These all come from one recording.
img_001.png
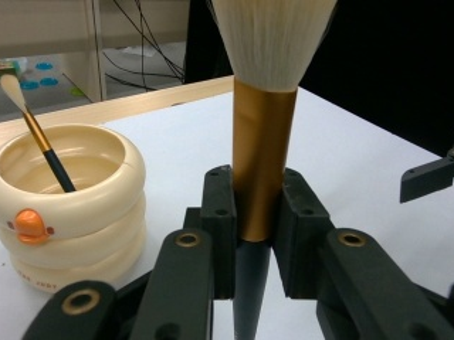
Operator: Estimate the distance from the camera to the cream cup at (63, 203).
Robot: around 22.5 cm
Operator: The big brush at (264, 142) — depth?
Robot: around 8.1 cm
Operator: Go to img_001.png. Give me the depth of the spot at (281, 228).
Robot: around 9.0 cm
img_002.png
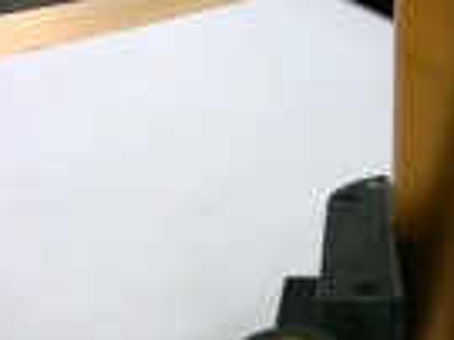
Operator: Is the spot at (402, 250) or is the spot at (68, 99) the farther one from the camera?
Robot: the spot at (68, 99)
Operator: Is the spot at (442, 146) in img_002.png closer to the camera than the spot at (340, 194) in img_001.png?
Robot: yes
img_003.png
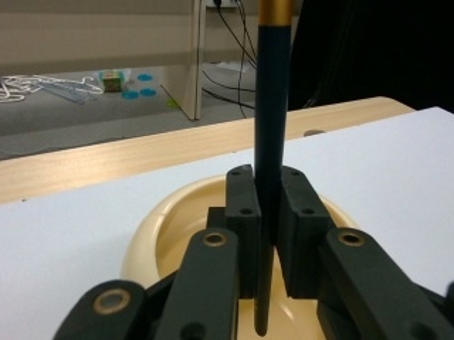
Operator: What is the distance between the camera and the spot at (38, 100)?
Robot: around 178.5 cm
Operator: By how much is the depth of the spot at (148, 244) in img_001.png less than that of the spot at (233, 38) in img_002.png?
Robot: 38.8 cm
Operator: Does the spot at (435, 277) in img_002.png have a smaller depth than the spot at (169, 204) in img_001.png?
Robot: yes
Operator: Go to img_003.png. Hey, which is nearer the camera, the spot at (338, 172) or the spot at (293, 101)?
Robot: the spot at (338, 172)
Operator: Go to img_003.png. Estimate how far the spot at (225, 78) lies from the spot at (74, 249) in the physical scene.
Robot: around 217.5 cm
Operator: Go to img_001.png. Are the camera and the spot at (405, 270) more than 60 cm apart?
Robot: no
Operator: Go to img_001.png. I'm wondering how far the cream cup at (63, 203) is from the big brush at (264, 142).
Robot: around 19.7 cm
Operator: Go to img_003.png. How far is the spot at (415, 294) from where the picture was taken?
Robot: around 5.2 cm
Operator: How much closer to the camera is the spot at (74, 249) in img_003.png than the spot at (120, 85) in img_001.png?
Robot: 140.9 cm
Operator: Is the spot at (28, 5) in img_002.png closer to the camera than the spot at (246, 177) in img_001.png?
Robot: no
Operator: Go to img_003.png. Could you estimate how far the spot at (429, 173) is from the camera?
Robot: around 34.5 cm
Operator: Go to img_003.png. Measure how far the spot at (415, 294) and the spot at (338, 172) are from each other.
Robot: around 29.4 cm
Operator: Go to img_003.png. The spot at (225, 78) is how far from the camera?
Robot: around 226.9 cm
